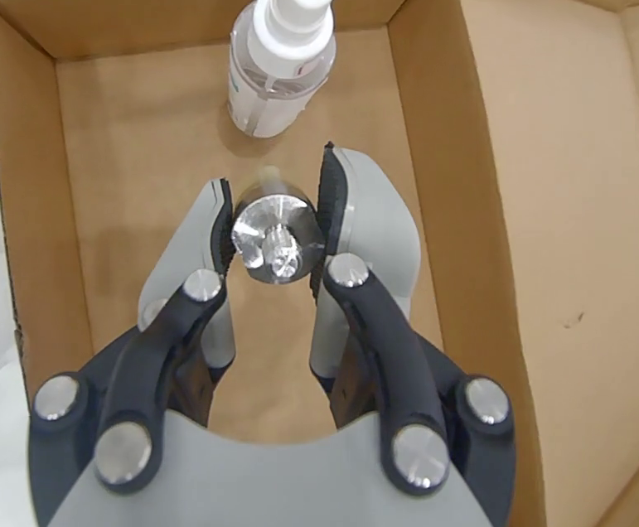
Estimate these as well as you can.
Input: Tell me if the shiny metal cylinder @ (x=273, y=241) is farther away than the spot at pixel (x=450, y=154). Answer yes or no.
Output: No.
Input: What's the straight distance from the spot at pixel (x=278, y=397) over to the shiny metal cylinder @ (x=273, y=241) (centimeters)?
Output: Around 16.4 cm.
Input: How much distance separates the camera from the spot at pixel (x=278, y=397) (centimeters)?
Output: Around 24.9 cm.
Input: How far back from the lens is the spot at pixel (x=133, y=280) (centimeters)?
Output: Around 22.2 cm.
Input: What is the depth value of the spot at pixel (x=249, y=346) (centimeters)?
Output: Around 24.2 cm.
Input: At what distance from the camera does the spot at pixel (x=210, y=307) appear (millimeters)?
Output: Around 87 mm.
